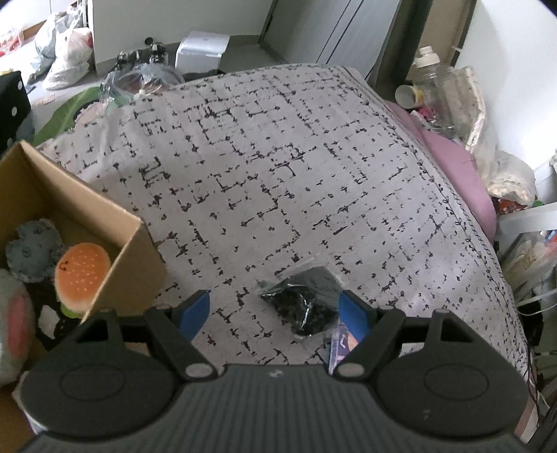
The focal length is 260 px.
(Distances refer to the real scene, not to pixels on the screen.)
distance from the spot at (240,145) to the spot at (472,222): 38.7 cm.
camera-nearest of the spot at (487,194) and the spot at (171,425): The spot at (171,425).
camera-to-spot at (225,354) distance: 18.9 cm.
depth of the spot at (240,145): 27.6 cm.
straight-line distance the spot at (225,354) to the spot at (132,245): 12.0 cm.
